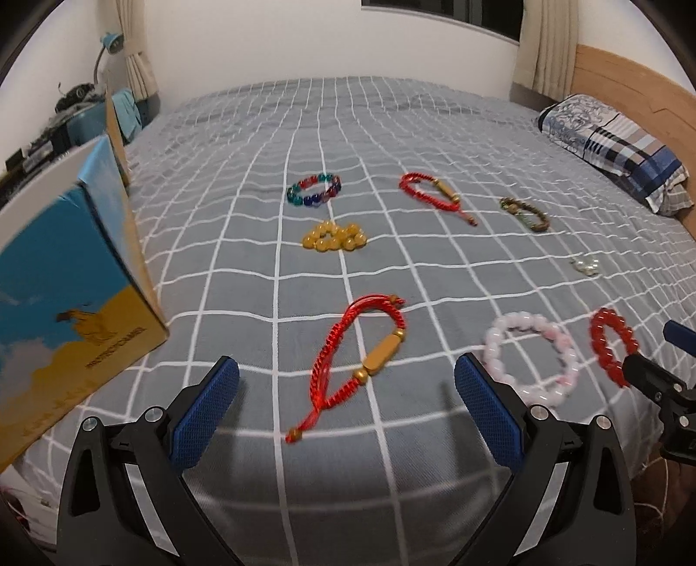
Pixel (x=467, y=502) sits 3.2 in from the camera.
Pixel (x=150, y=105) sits 31.3 in from the camera.
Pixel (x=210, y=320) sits 5.9 in from the camera.
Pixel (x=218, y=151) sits 16.5 in from the camera.
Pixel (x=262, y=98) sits 29.1 in from the camera.
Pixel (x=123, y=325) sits 4.5 in from the camera.
